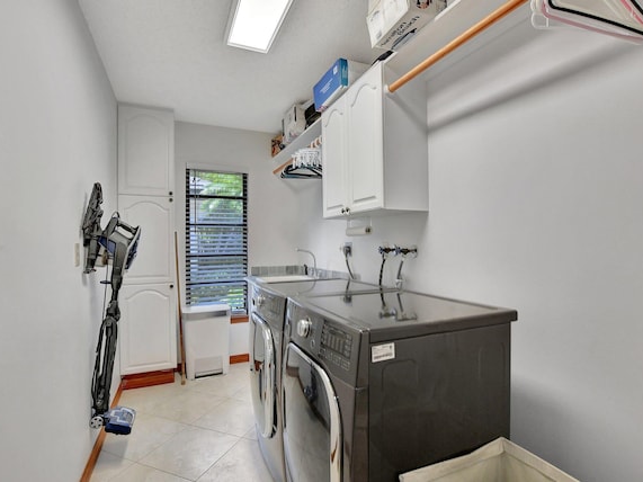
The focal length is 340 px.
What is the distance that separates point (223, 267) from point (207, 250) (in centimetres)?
26

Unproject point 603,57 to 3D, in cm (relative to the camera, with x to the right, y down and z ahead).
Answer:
(94, -61, 112)

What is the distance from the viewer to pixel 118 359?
3.11m

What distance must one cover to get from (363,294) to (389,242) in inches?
22.2

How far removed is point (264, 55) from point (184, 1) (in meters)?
0.64

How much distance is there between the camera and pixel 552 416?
1.28m

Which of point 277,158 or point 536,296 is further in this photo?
point 277,158

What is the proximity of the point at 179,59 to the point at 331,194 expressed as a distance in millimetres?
1462

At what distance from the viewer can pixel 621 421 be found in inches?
42.3

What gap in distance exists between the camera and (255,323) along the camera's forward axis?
6.95 feet

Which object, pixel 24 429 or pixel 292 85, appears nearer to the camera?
pixel 24 429

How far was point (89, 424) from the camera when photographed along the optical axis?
2.04m

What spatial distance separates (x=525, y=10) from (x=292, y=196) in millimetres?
3079

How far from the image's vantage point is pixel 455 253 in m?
1.74

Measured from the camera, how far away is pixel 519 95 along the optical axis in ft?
4.62

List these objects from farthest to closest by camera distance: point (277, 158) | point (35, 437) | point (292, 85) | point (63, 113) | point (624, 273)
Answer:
1. point (277, 158)
2. point (292, 85)
3. point (63, 113)
4. point (35, 437)
5. point (624, 273)

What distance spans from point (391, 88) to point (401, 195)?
54 centimetres

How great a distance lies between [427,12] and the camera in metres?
1.44

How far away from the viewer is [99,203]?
6.90 ft

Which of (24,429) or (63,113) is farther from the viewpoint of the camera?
(63,113)

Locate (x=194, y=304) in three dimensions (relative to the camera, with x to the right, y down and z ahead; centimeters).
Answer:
(-141, 71, 379)

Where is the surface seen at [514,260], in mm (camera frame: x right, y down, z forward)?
(821, 84, 1433)

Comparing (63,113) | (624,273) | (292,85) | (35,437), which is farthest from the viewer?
(292,85)
